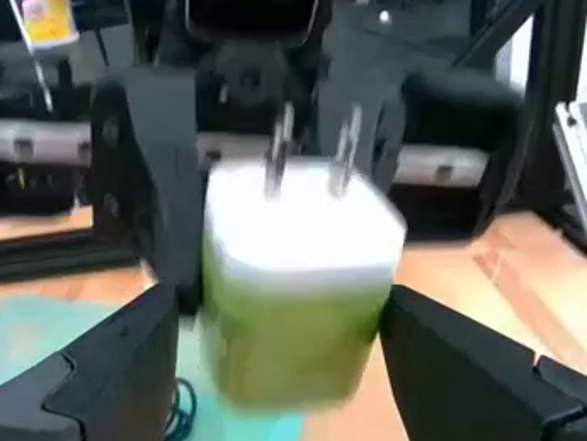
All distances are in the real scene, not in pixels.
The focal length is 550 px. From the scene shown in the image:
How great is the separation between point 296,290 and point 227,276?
12mm

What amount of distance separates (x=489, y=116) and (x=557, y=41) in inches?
15.50

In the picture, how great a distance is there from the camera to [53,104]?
171 mm

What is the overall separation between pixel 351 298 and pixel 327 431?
29.4 centimetres

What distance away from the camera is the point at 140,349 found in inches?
2.95

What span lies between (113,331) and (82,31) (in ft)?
3.987

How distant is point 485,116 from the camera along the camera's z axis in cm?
19.7

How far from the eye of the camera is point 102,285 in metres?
0.542

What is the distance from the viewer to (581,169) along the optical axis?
1.793ft

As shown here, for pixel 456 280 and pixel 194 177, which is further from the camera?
pixel 456 280

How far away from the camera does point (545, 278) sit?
50.3cm

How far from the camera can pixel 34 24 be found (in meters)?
1.096

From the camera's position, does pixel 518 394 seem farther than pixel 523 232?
No

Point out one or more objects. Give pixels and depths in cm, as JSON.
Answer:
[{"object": "plug", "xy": [298, 286], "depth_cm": 9.4}]

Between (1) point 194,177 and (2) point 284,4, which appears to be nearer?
(1) point 194,177

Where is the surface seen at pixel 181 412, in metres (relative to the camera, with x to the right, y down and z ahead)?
(-0.017, 0.029, 0.083)

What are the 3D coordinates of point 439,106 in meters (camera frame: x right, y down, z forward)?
(0.048, -0.038, 0.191)

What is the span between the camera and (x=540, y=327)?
44.4 centimetres
